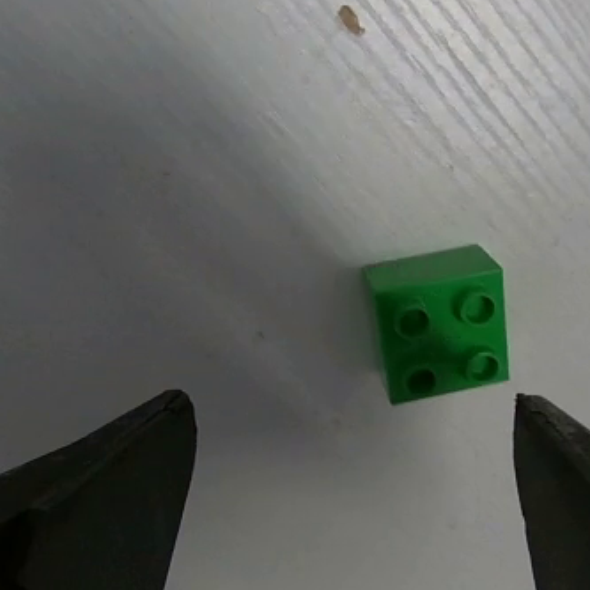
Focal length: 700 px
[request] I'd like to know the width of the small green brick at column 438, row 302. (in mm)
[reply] I'd estimate 31 mm.
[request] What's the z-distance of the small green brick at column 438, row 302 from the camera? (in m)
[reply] It's about 0.166 m away.
